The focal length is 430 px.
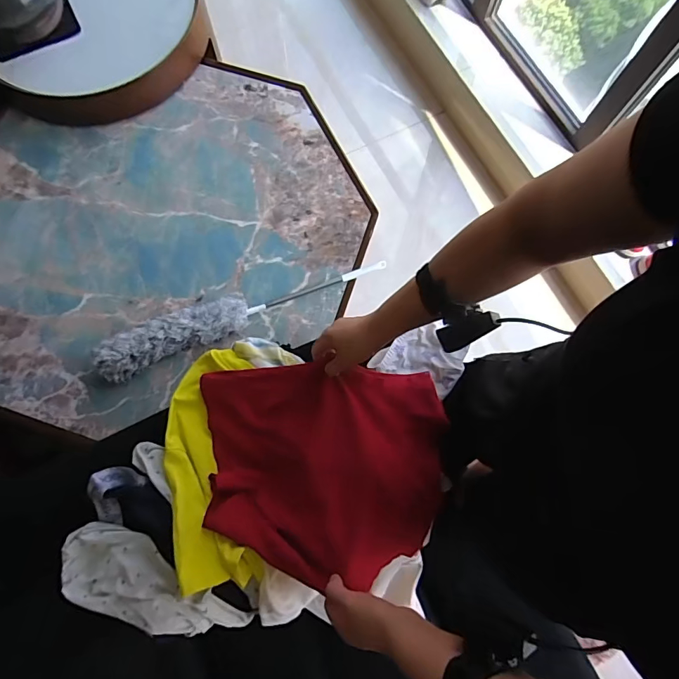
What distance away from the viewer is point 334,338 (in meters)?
0.583

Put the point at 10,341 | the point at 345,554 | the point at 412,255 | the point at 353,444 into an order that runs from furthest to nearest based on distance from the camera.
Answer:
the point at 412,255 > the point at 10,341 > the point at 353,444 > the point at 345,554

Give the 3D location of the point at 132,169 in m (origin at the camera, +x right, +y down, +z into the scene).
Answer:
(-0.577, -0.475, 1.196)

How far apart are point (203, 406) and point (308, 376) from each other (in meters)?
0.180

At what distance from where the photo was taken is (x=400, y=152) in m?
1.753

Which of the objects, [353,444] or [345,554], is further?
[353,444]

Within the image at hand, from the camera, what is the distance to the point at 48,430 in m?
1.064

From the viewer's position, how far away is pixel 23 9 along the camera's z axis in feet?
3.766

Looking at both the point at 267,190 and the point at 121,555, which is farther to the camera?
the point at 267,190

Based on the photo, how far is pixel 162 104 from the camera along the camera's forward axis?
1263 millimetres

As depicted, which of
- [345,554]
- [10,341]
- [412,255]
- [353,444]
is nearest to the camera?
[345,554]

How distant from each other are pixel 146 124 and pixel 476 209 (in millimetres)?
1169

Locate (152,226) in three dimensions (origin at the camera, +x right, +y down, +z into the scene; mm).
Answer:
(-517, -313, 1190)

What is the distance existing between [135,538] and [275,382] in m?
0.304

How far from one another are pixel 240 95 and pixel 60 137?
54.3 cm

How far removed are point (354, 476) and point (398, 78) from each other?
1597mm

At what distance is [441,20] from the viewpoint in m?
1.573

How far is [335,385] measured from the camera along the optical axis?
25.80 inches

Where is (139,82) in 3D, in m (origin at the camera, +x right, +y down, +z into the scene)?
(-0.586, -0.753, 1.259)

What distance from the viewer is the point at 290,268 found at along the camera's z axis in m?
1.163

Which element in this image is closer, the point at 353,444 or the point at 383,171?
the point at 353,444

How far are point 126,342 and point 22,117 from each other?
0.803 m

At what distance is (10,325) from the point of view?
111.2cm
